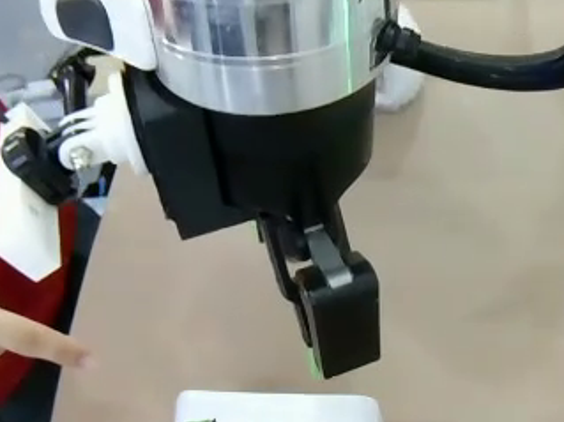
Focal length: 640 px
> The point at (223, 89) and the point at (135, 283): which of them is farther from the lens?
The point at (135, 283)
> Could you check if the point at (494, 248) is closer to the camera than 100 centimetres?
Yes
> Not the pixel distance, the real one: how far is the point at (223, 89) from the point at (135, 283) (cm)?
Approximately 38.9 centimetres
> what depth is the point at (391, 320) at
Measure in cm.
Approximately 48.8 centimetres
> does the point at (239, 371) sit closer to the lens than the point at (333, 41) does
No
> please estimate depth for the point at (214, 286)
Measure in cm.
Approximately 53.5 centimetres
